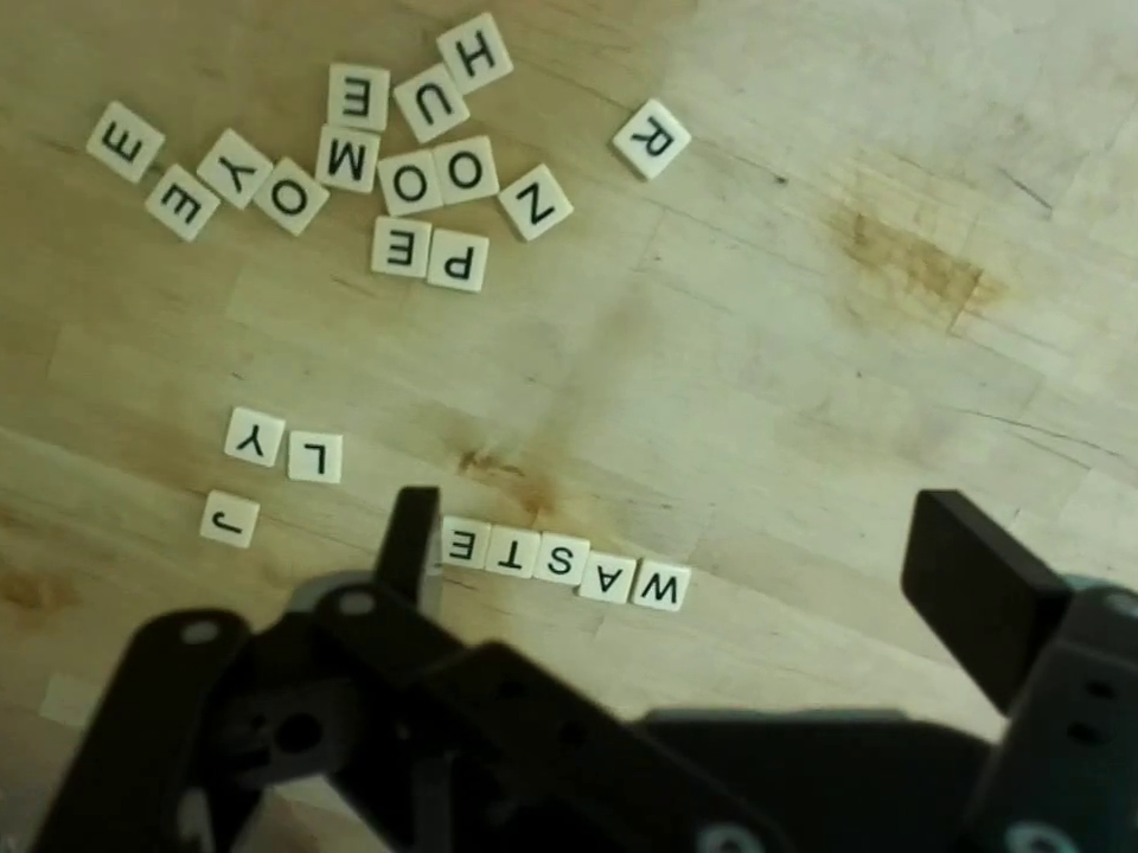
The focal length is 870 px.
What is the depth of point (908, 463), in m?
0.319
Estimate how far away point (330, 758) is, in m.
0.116
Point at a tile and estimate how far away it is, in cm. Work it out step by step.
Position in the image: (123, 146)
Opposite edges: (108, 165), (140, 118)
Size in the image = √((140 - 108)² + (165 - 118)²) = 57 px
Physical size ≈ 1.9 cm
Distance from the camera = focal length · physical size / size in the image = 870 · 1.9 / 57 = 29.0 cm
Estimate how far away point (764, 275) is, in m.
0.298
